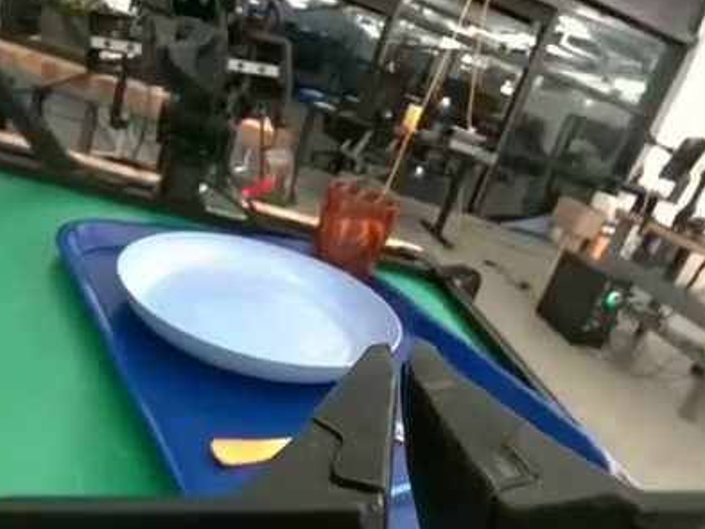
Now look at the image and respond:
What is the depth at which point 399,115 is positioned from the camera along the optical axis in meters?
4.129

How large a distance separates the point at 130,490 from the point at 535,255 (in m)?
4.704

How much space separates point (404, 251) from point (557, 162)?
4.037 metres

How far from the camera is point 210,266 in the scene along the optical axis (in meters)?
0.572

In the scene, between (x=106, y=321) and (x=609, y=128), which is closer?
(x=106, y=321)

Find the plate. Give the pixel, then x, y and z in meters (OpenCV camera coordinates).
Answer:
[253,303], at (-0.094, 0.038, 0.559)

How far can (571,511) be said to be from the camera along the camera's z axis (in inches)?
1.64

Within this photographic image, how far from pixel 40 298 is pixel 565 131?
4.593 m

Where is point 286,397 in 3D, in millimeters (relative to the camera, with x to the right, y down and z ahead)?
(-48, 96, 420)

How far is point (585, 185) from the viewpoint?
4590 mm

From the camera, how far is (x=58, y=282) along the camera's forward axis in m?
0.473

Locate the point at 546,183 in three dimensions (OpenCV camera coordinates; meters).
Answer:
(1.510, -0.628, 4.564)

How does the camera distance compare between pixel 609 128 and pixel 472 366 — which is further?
pixel 609 128

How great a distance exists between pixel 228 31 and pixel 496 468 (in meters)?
0.607

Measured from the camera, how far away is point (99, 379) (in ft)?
1.221

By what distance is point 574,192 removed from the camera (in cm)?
458.7

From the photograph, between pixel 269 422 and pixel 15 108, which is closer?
pixel 269 422

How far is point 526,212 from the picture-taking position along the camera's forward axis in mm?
4591
